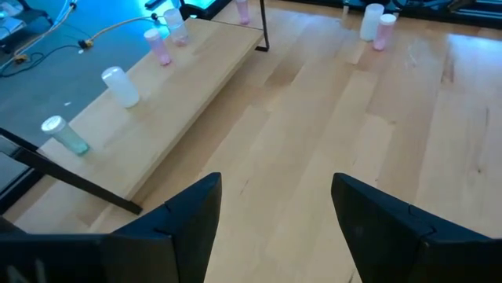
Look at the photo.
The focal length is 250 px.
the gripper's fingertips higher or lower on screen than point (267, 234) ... Higher
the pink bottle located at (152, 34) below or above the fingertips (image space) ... Above
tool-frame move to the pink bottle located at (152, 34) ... 7 inches left, 3 inches up, 15 inches forward
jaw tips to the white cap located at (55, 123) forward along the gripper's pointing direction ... 9 inches
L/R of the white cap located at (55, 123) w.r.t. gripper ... Left
